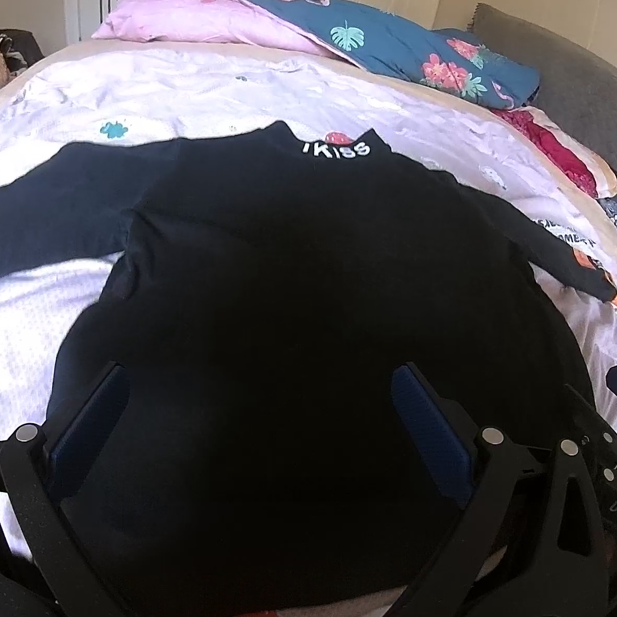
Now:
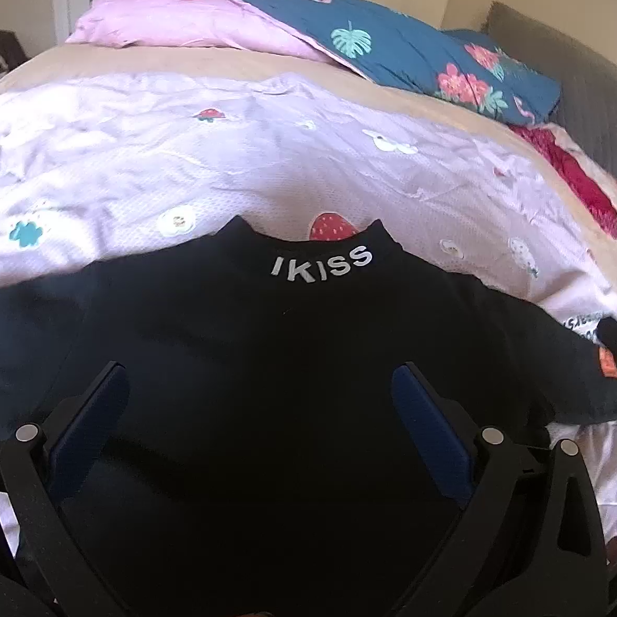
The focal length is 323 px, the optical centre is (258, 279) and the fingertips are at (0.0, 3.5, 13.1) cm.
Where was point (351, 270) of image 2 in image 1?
[356, 156]
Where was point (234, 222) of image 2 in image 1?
[277, 123]
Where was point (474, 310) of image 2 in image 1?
[450, 187]
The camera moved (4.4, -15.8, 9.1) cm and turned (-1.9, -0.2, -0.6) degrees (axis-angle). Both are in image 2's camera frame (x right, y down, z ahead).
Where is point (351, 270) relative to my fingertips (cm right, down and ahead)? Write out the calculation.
Match in image 1: (356, 156)
Lens distortion: too large to triangulate
Depth ≈ 27.3 cm
Right of the camera ≈ 8.1 cm
Down from the camera ≈ -0.8 cm
From the fingertips = (right, down, depth) - fingertips = (8.1, -0.8, 27.3) - (0.0, 3.5, 13.1) = (8.1, -4.3, 14.2) cm
Between the fingers? no
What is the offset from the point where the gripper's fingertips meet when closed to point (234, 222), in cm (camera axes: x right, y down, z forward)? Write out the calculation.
Match in image 1: (277, 123)
Lens distortion: too large to triangulate
Depth ≈ 27.0 cm
Right of the camera = (x - centre x) × depth / focal length = (234 - 258) × 27.0 / 323 = -2.0 cm
Down from the camera = (y - centre y) × depth / focal length = (222 - 279) × 27.0 / 323 = -4.8 cm
From the fingertips = (right, down, depth) - fingertips = (-2.0, -4.8, 27.0) - (0.0, 3.5, 13.1) = (-2.0, -8.3, 13.9) cm
Between the fingers? no
